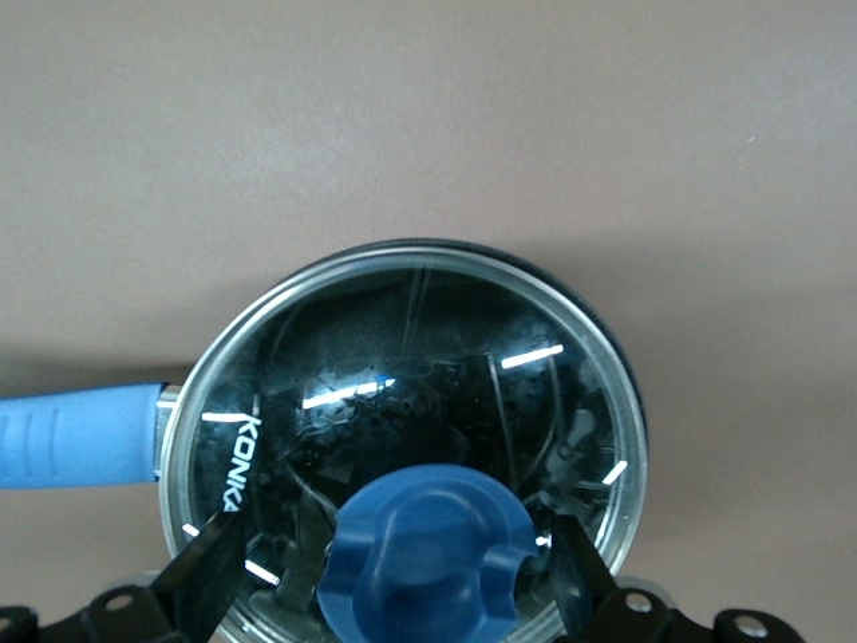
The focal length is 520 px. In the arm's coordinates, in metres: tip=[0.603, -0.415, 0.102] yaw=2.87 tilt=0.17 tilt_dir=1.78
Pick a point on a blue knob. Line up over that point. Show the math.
Blue knob: at (429, 556)
Spot straight below the gripper: (400, 523)
Offset right in the picture ≈ 0.008 m
Offset up in the picture ≈ 0.005 m, after correcting for the viewing angle (in raw pixels, the point is below the landing spot)
Picture right, in the arm's axes = (cos(yaw), sin(yaw)) = (cos(2.87), sin(2.87)) = (-0.963, 0.268)
Picture up, in the arm's axes = (-sin(yaw), cos(yaw)) = (-0.268, -0.963)
Move = offset right × picture right + offset up × picture up = 0.008 × (-0.963, 0.268) + 0.005 × (-0.268, -0.963) = (-0.009, -0.003) m
Target = tip + move = (0.603, -0.415) + (-0.009, -0.003) = (0.594, -0.418) m
Distance to move = √((-0.009)² + (-0.003)²) = 0.009 m
Lined up already (within 0.02 m)? 0.009 < 0.02, so yes
